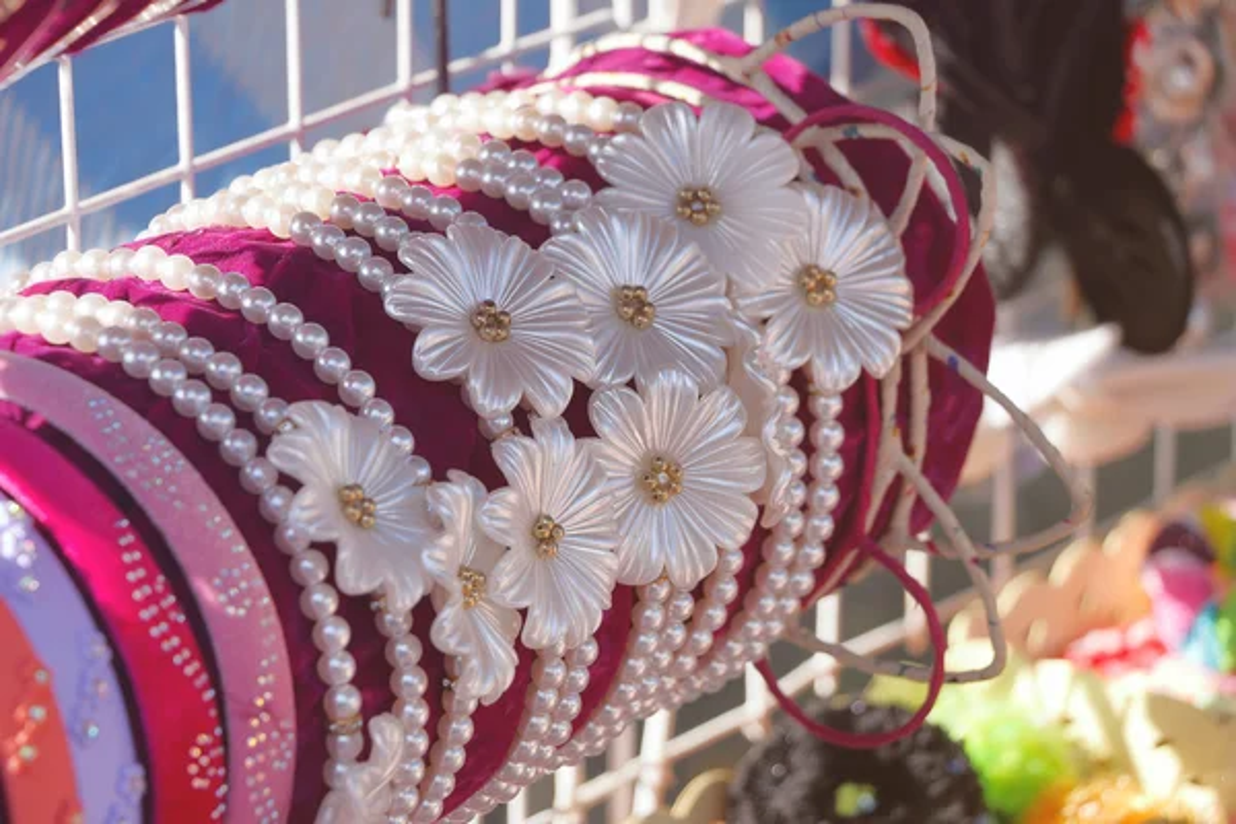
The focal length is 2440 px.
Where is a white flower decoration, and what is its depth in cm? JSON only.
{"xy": [553, 534], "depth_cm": 44.2}
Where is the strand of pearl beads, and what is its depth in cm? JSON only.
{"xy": [398, 437], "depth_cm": 42.8}
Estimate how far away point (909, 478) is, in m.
0.530
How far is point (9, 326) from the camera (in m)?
0.433
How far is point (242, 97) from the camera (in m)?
0.573
